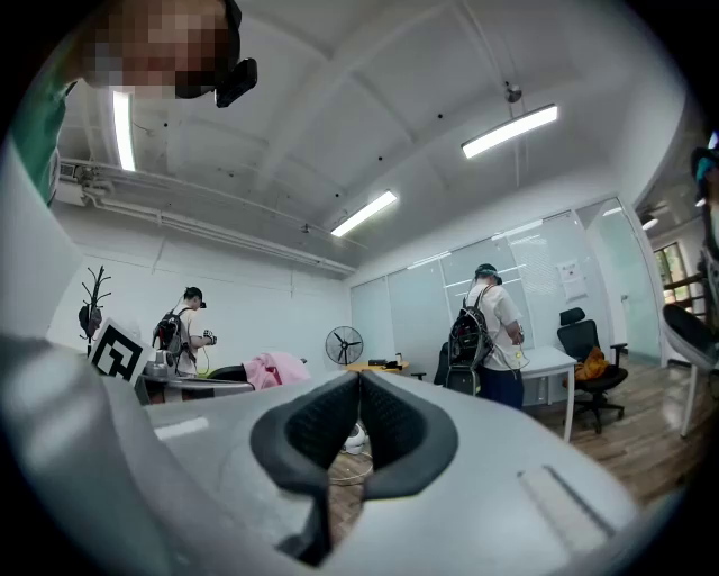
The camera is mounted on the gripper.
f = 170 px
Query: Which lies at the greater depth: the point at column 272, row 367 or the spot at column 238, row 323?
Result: The spot at column 238, row 323.
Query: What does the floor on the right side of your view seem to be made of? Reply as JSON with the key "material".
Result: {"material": "wood or wood-look planks"}
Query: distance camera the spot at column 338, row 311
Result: 4.38 metres.
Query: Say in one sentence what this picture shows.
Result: It is a wide fisheye view past a black gripper of a bright workroom where people with backpacks and headgear are standing at tables.
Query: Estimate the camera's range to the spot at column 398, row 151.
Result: 2.40 metres.
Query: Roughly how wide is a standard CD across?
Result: About 12 centimetres
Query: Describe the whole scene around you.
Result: I'm in a white-walled room with long ceiling lights, pipes along the wall and glass panels at the back. Two people wearing backpacks and headgear stand at tables, and another person with a blurred face leans in at the top left. There is also a black fan, an office chair and a coat stand.
